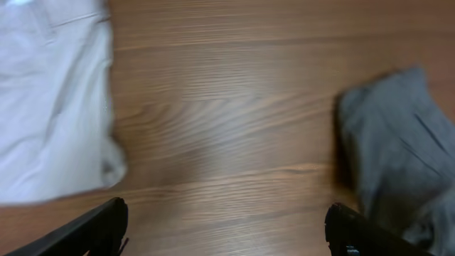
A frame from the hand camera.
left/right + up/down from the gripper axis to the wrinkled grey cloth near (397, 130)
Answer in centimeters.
27.0 cm right / 9.2 cm down

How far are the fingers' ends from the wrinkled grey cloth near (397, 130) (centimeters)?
38.5 cm

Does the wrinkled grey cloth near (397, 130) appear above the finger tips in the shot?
yes

